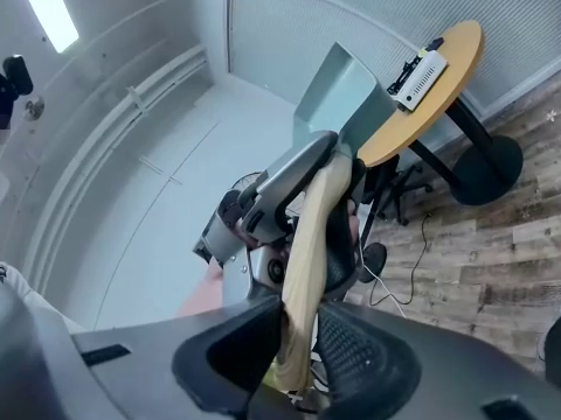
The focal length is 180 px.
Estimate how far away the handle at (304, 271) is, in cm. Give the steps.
Real span ≈ 2.5 cm
Edges: (286, 268), (326, 276)
Apparent span = √((326 − 286)² + (276 − 268)²) = 41 px
Distance from the camera = focal length × real span / apparent span = 180 × 2.5 / 41 = 11.0 cm
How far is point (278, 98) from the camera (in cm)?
175.2
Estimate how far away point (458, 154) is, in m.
1.117
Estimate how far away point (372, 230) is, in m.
1.847
